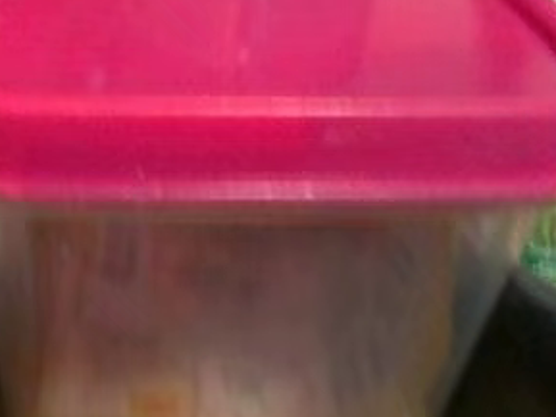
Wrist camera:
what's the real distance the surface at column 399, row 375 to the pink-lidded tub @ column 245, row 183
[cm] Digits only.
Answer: 3
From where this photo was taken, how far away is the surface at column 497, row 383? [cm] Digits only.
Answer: 8
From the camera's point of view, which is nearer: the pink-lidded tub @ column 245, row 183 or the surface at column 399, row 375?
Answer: pink-lidded tub @ column 245, row 183
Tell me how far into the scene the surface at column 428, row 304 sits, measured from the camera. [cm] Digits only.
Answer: 8
